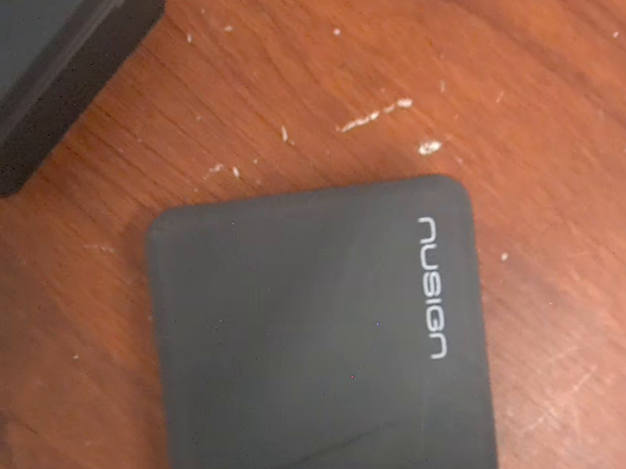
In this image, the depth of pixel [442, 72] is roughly 14 cm.
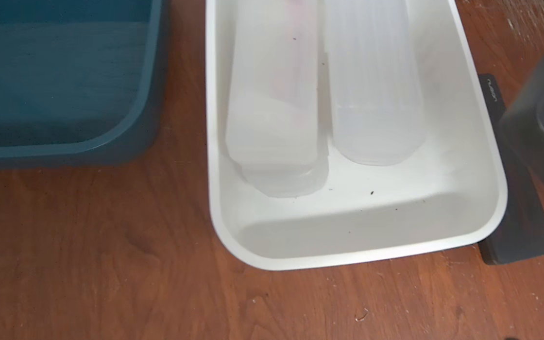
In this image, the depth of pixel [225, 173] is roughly 28 cm.
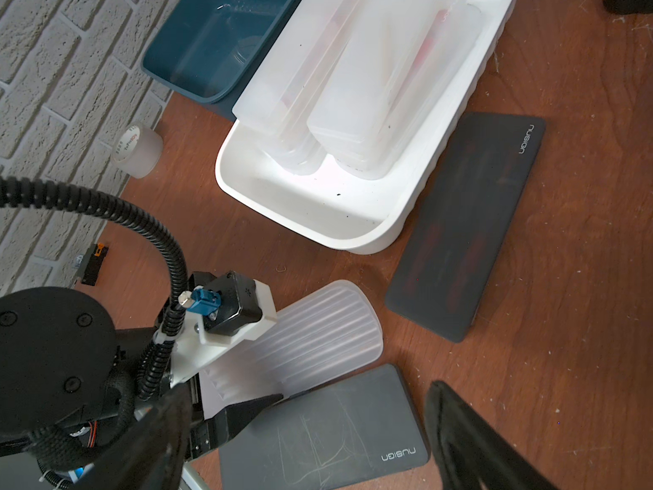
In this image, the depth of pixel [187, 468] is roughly 31 cm.
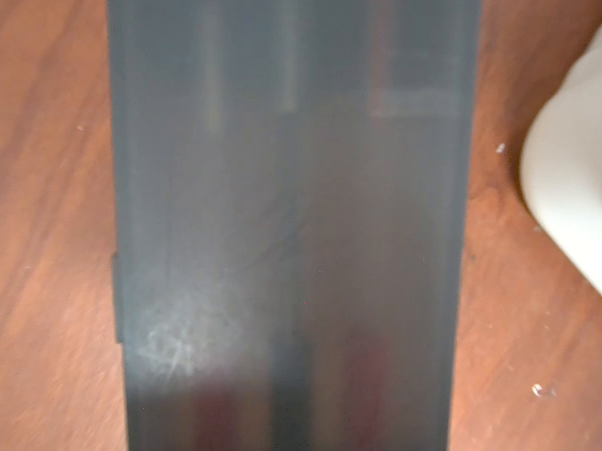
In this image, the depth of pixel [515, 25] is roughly 19 cm.
